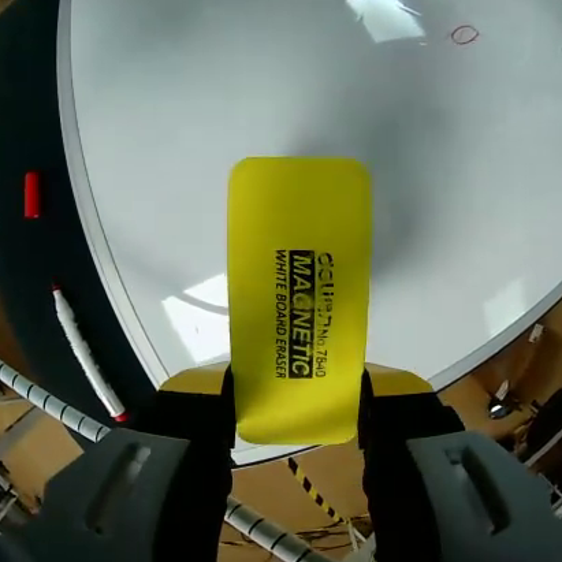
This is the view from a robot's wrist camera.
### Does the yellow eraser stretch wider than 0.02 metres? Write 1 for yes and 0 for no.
1

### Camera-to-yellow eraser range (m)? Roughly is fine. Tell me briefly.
Somewhere near 0.09 metres.

